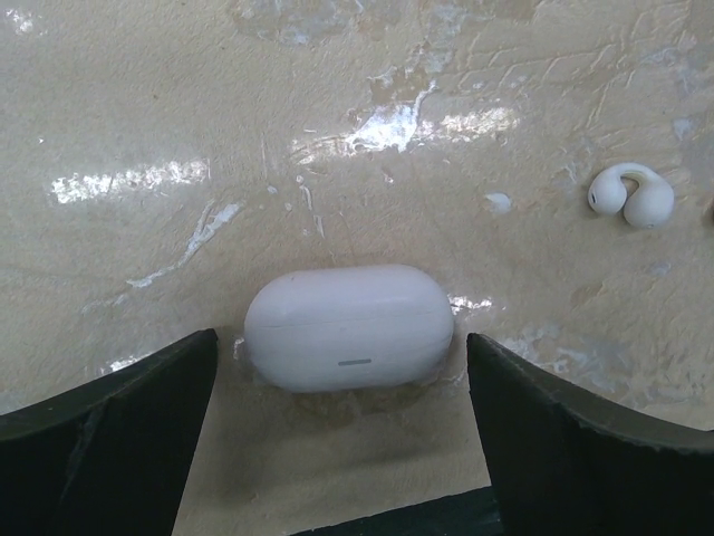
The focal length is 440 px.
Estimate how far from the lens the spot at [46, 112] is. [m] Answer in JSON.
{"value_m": 0.138}

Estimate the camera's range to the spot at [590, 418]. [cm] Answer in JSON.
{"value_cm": 7.8}

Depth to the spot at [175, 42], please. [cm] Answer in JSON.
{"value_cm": 14.0}

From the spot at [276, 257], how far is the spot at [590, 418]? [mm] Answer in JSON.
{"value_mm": 107}

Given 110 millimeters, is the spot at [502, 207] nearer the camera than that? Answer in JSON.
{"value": false}

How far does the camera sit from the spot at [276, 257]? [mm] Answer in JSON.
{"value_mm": 151}

